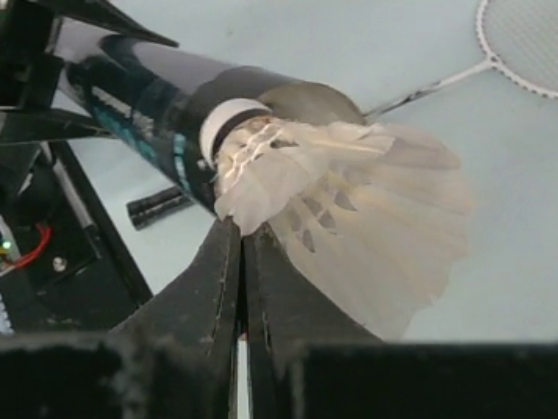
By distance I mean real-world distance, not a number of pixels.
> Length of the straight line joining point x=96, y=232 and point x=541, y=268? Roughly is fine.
Around 43cm
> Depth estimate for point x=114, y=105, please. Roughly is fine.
Around 32cm
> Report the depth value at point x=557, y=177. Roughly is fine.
Around 58cm
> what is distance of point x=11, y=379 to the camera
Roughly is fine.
Around 3cm
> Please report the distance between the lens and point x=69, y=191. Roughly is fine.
Around 67cm
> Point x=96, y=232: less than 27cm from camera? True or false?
False
